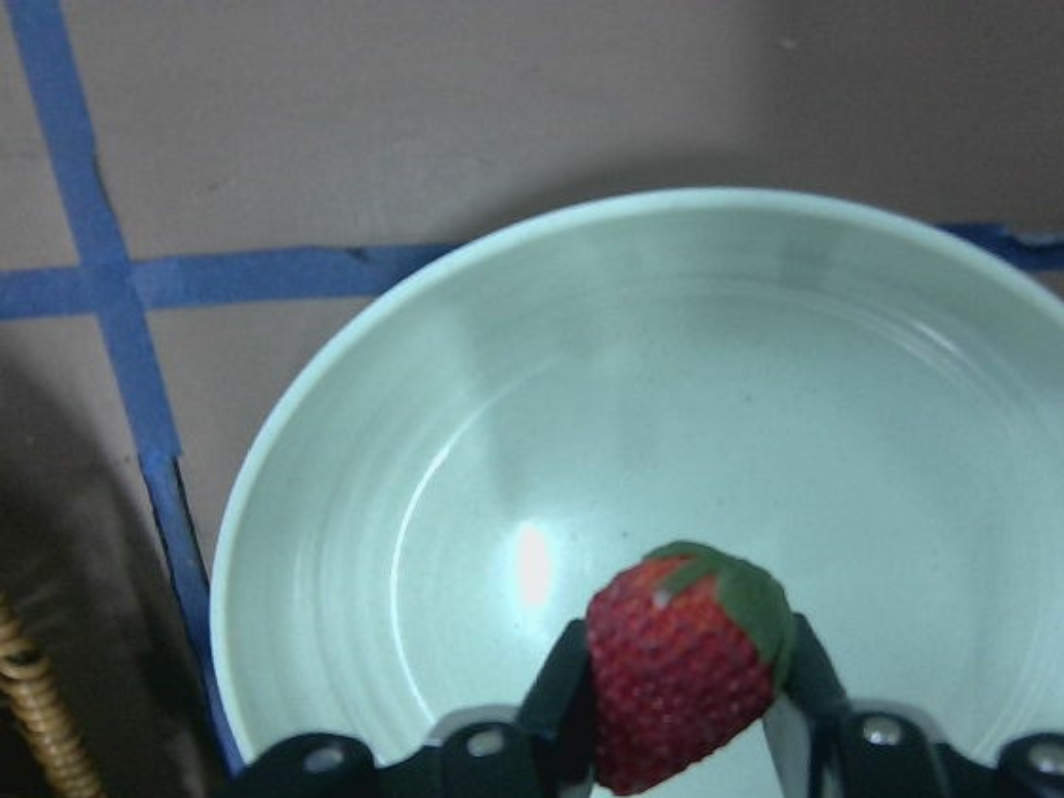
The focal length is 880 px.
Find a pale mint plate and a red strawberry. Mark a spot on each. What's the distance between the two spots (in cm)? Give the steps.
Pale mint plate: at (378, 379), depth: about 16.5 cm
Red strawberry: at (681, 664), depth: about 13.1 cm
Offset across the image: about 7.0 cm
Depth offset = 16.5 - 13.1 = 3.4 cm
Straight-line distance = sqrt(offset across the image^2 + depth offset^2) = sqrt(7.0^2 + 3.4^2) = 7.8 cm
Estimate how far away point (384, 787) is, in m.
0.103
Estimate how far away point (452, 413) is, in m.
0.175
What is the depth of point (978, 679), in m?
0.202
